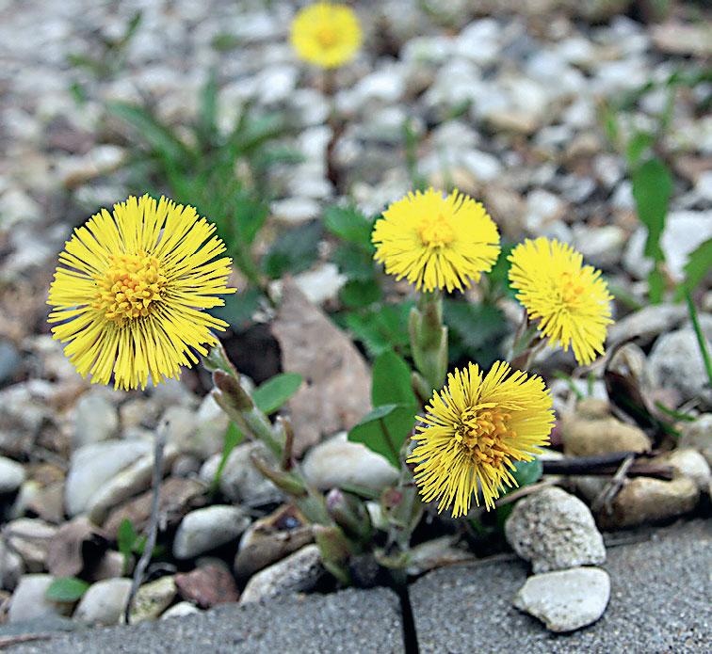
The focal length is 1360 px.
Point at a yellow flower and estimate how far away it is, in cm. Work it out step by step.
Position in the image: (137, 292)
Endpoints: (85, 376), (188, 207)
Apparent size = √((188 - 85)² + (376 - 207)²) = 198 px
Actual size ≈ 3.3 cm
Distance = focal length · actual size / apparent size = 1360 · 3.3 / 198 = 22.7 cm
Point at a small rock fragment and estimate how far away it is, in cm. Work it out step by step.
Position in the image: (554, 532)
Endpoints: (510, 515), (605, 550)
Apparent size = √((605 - 510)² + (550 - 515)²) = 101 px
Actual size ≈ 1.9 cm
Distance = focal length · actual size / apparent size = 1360 · 1.9 / 101 = 25.6 cm
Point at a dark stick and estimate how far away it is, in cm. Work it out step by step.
Position in the image: (152, 519)
Endpoints: (129, 623), (167, 423)
Apparent size = √((167 - 129)² + (623 - 423)²) = 204 px
Actual size ≈ 4.1 cm
Distance = focal length · actual size / apparent size = 1360 · 4.1 / 204 = 27.3 cm
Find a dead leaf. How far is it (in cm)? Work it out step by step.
Position in the image: (319, 370)
Endpoints: (291, 279), (336, 430)
Apparent size = √((336 - 291)² + (430 - 279)²) = 158 px
Actual size ≈ 3.7 cm
Distance = focal length · actual size / apparent size = 1360 · 3.7 / 158 = 31.8 cm
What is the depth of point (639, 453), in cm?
27.8
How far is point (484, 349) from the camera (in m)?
0.32
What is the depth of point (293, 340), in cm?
32.6
